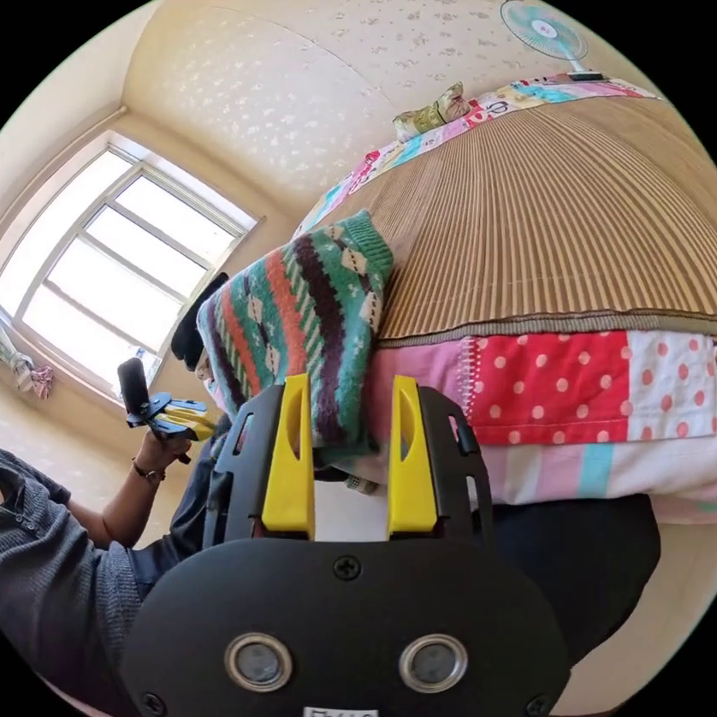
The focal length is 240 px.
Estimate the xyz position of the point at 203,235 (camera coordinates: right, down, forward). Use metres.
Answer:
(-1.530, -1.277, 1.957)

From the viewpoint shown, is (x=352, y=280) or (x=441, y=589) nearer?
(x=441, y=589)

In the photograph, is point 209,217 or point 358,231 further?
point 209,217

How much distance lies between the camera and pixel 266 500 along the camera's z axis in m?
0.059

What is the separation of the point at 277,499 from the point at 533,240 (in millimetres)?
325

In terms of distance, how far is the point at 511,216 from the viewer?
10.37 inches

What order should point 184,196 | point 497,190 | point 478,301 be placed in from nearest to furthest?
point 478,301
point 497,190
point 184,196

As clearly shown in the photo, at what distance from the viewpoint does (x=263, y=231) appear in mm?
2155

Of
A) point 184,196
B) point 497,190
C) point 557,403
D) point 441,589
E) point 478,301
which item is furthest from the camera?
point 184,196

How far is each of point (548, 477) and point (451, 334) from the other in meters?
0.155

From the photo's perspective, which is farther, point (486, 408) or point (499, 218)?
point (499, 218)

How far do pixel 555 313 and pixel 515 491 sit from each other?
5.85 inches

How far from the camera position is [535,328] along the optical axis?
0.169 metres

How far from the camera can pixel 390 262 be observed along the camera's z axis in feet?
1.092

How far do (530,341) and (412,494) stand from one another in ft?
0.567

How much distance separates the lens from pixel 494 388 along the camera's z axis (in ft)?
0.580

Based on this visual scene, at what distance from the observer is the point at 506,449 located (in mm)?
159

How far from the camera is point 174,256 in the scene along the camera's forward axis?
5.814 ft

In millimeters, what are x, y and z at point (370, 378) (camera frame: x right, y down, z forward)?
(13, 23, 275)

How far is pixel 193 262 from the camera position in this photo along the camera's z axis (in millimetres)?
1909

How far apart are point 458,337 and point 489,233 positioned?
177 millimetres

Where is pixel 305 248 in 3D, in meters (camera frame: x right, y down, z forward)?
(-0.074, -0.157, 0.319)

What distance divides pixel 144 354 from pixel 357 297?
2292mm
